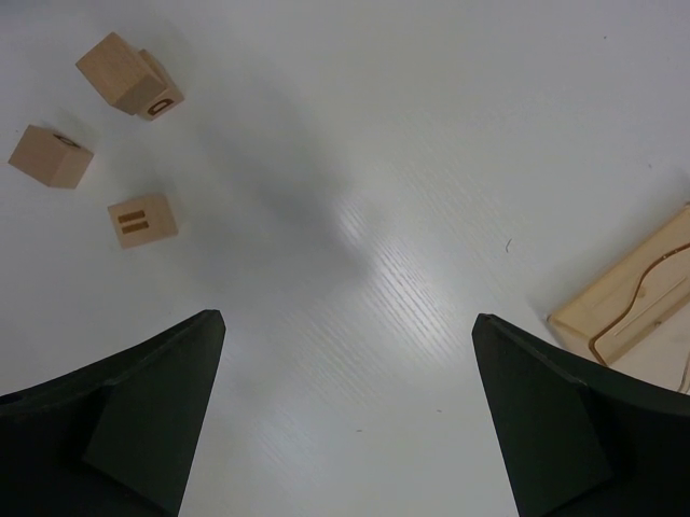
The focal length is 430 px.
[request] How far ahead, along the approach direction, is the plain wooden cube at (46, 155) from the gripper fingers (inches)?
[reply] 6.0 in
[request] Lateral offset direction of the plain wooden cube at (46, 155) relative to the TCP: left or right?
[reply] Left
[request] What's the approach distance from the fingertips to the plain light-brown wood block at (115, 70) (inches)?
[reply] 6.4 in
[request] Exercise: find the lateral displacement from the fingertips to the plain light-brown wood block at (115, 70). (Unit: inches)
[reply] Left by 5.2 in
